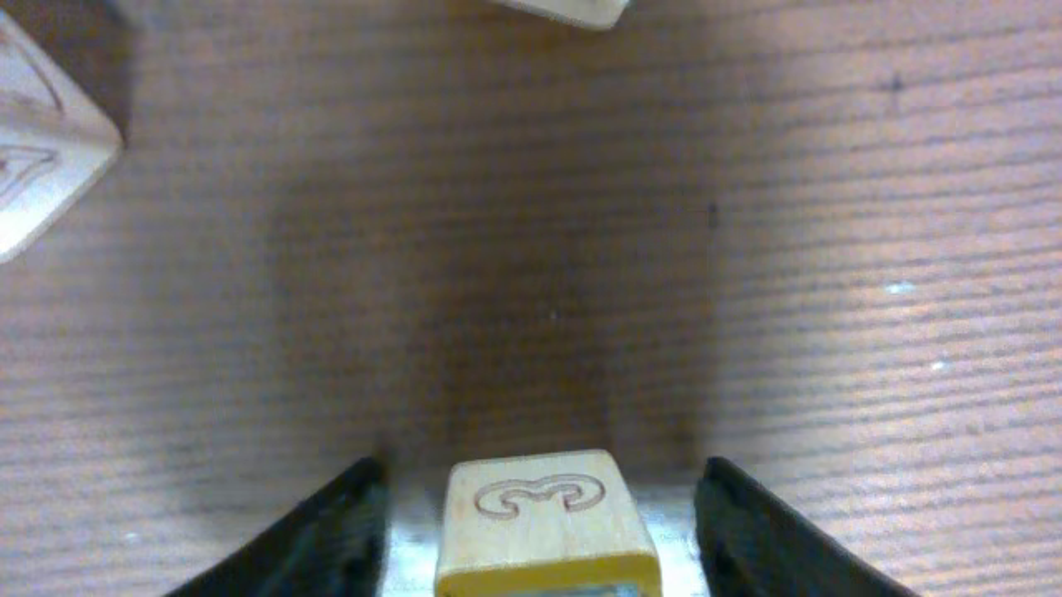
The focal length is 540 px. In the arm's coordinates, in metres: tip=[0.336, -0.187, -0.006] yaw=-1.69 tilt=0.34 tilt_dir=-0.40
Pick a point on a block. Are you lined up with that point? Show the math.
Block: pixel (543, 528)
Where the gripper would land: (529, 490)
Gap right in the picture ≈ 0.001 m
Gap up in the picture ≈ 0.004 m
Picture right, in the arm's axes = (cos(yaw), sin(yaw)) = (cos(-1.69), sin(-1.69)) = (-0.119, -0.993)
Picture up, in the arm's axes = (-sin(yaw), cos(yaw)) = (0.993, -0.119)
Move = gap right × picture right + gap up × picture up = 0.001 × (-0.119, -0.993) + 0.004 × (0.993, -0.119) = (0.004, -0.001) m
Target = tip + move = (0.336, -0.187) + (0.004, -0.001) = (0.340, -0.188) m
Length of the move = √(0.004² + (-0.001)²) = 0.004 m
Lined up (within 0.02 m)? 0.004 < 0.02, so yes
